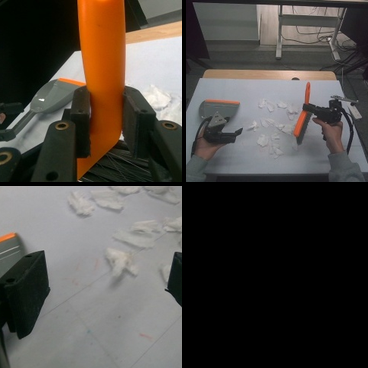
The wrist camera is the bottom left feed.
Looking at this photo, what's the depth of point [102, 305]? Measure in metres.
0.183 metres.
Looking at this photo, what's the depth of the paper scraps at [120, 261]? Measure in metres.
0.206 metres.
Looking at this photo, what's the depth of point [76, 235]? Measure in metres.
0.242 metres.
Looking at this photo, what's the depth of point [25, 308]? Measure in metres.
0.077 metres.
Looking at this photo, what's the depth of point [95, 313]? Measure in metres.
0.178 metres.
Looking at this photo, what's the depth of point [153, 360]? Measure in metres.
0.152 metres.
